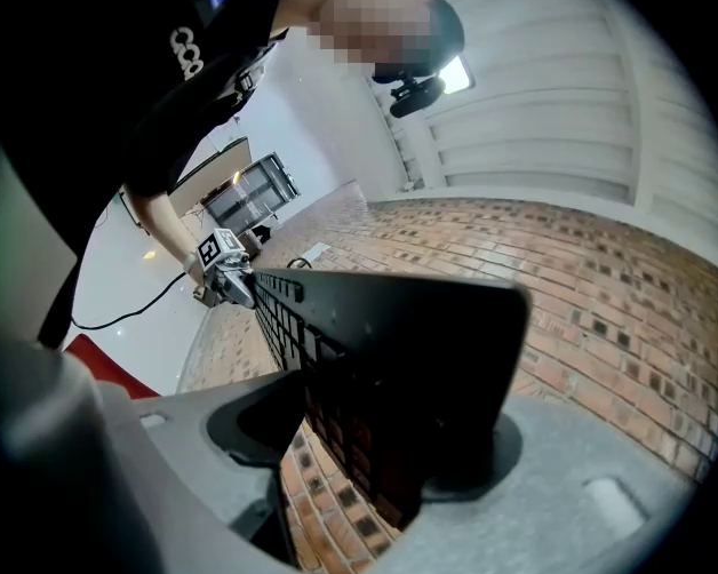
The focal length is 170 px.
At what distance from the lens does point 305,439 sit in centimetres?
36.9

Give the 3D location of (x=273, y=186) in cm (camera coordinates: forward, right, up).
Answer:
(472.4, -270.9, 319.5)

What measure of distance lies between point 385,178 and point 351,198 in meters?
1.170

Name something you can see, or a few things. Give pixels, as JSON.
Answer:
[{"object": "keyboard", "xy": [393, 336]}]

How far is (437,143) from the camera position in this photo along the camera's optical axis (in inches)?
49.62

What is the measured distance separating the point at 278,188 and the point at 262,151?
1.311 metres

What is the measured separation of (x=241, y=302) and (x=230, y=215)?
600.6 cm

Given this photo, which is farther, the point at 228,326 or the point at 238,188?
the point at 238,188

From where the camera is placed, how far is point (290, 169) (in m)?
4.744

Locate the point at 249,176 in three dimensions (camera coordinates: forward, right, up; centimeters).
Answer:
(430.1, -338.8, 344.0)

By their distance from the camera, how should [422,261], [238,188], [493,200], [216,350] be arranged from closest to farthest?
[422,261] < [493,200] < [216,350] < [238,188]

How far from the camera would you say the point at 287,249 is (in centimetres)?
203.1

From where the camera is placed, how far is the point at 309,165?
4.883 meters

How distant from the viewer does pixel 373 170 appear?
5.562ft

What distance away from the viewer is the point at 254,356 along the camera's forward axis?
29.53 inches

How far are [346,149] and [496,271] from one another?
6.743 feet

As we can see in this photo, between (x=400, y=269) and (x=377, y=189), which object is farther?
(x=377, y=189)

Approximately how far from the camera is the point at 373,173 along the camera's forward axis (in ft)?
5.620
